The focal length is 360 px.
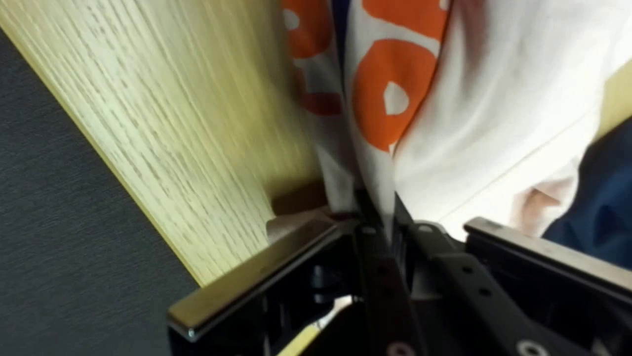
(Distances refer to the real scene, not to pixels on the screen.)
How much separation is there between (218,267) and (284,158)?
78 millimetres

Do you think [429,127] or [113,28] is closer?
[113,28]

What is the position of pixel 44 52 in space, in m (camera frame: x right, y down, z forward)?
(-0.104, -0.048, 0.138)

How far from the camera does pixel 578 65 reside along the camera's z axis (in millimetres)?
167

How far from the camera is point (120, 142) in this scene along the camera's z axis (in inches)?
6.34

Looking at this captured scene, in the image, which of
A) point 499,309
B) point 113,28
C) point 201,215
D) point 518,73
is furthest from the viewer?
point 201,215

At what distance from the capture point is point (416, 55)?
15.3cm

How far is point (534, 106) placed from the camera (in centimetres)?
17.2

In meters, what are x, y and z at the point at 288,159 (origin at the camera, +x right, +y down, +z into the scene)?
(-0.014, -0.010, 0.182)

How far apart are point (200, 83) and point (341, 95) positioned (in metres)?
0.060

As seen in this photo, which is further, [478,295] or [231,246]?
[231,246]

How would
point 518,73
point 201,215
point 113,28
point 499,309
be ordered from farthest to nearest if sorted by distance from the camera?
point 201,215, point 518,73, point 113,28, point 499,309

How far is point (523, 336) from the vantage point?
7.2cm

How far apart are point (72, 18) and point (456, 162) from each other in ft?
0.572

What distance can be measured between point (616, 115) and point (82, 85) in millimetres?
275

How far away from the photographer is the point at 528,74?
6.48 inches

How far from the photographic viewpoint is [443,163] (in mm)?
179

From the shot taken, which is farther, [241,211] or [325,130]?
[241,211]

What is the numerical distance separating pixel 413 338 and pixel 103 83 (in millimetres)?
148

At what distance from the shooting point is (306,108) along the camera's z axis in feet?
0.525

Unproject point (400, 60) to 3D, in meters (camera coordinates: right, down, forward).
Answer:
(0.035, -0.050, 0.152)

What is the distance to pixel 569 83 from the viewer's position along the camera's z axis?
0.560 feet
